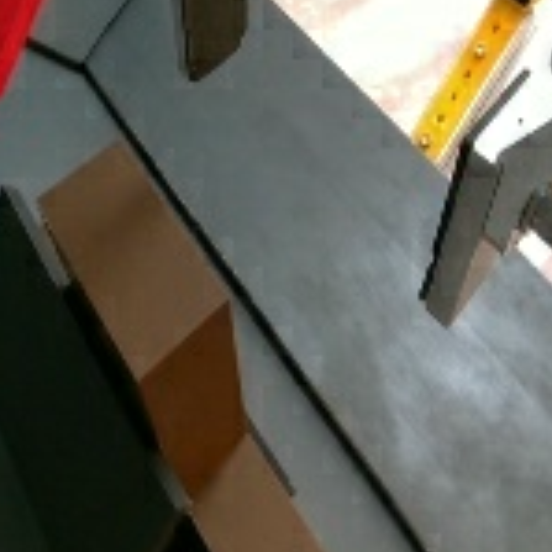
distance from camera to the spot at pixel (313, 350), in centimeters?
41.8 cm
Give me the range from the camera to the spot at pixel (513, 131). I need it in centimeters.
10.0 cm
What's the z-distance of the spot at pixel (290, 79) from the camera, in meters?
0.546 m
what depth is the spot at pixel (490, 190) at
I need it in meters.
0.103 m
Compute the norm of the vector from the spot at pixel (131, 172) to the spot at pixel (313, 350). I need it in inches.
10.1 in
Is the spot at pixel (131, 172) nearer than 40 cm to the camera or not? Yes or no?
yes
